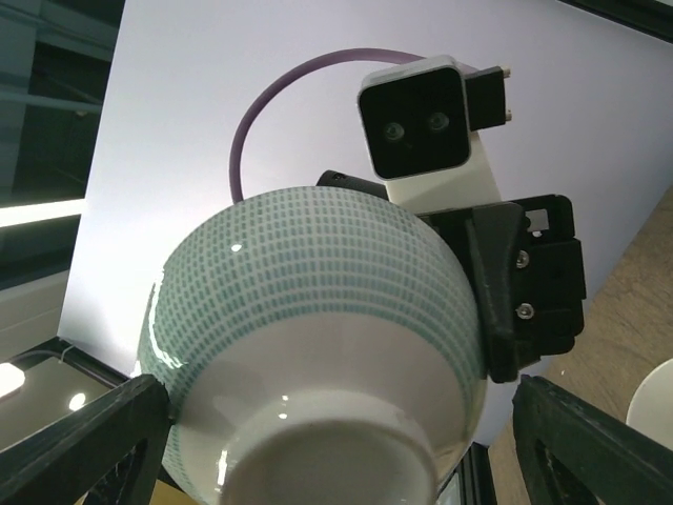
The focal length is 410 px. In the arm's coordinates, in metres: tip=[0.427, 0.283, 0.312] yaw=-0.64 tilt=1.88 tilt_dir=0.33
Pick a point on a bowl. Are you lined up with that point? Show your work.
Bowl: pixel (315, 316)
Going straight down, the gripper lands at: (341, 400)
Offset right in the picture ≈ 0.013 m (measured in the arm's xy plane; from this camera angle, the point appears left of the landing spot)
Offset up in the picture ≈ -0.011 m (measured in the arm's xy plane; from this camera angle, the point appears above the landing spot)
Picture right, in the arm's axes = (cos(yaw), sin(yaw)) = (cos(-0.64), sin(-0.64)) = (0.802, -0.597)
Picture up, in the arm's axes = (-sin(yaw), cos(yaw)) = (0.597, 0.802)
Move = offset right × picture right + offset up × picture up = 0.013 × (0.802, -0.597) + (-0.011) × (0.597, 0.802) = (0.004, -0.017) m
Goal = tip + move = (0.427, 0.283) + (0.004, -0.017) = (0.431, 0.266) m
Length of the move = √(0.004² + (-0.017)²) = 0.017 m
Lined up (within 0.02 m)? 0.017 < 0.02, so yes
